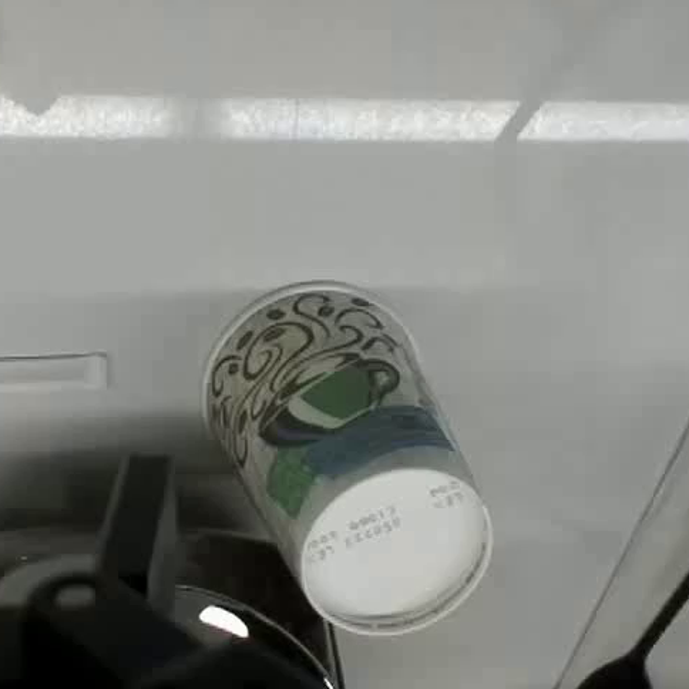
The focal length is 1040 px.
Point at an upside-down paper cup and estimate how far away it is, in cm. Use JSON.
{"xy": [342, 460], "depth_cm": 30.9}
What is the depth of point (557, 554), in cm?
46.7
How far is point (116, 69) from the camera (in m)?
0.34
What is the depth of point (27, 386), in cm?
38.5
